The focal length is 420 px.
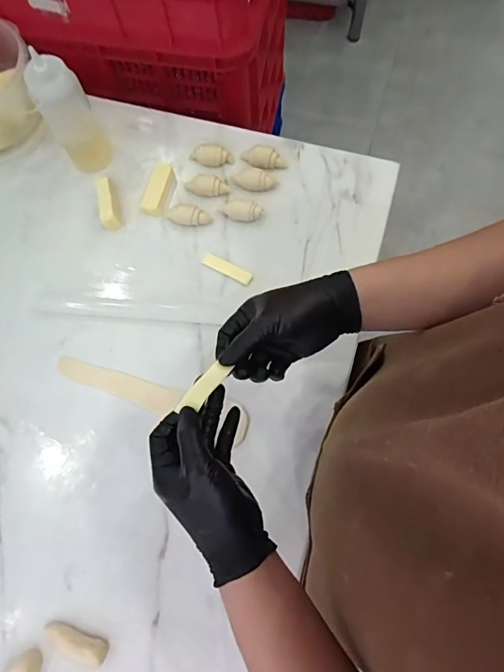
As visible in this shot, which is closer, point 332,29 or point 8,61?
point 8,61

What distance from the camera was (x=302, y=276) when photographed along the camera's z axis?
62.9 centimetres

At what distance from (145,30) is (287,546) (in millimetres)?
766

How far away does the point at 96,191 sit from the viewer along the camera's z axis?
652mm

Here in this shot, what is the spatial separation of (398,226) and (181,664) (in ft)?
5.03

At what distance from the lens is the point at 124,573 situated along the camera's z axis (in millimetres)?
518

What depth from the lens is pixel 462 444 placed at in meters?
0.19

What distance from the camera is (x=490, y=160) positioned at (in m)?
1.76

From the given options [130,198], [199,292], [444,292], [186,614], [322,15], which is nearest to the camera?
[444,292]

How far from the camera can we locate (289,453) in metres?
0.55

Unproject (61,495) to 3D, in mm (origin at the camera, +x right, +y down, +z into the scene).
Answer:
(-245, 205, 546)

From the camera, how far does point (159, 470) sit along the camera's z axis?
370mm

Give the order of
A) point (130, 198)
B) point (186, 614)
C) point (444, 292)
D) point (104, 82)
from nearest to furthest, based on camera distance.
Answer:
1. point (444, 292)
2. point (186, 614)
3. point (130, 198)
4. point (104, 82)

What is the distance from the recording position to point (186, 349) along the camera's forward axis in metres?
0.59

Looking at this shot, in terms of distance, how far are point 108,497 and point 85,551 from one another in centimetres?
6.7

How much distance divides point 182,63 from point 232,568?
2.411 ft

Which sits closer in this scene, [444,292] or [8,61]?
[444,292]

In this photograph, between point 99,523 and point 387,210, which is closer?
point 99,523

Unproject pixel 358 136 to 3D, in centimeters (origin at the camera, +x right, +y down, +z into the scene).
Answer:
(48.3, -90.4, 192.6)

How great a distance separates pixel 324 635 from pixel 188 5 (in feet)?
2.53

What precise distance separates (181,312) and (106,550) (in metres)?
0.32

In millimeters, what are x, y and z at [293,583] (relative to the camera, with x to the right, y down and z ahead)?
(35, 206, 354)

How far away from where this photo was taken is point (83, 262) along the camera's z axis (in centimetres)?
63.8
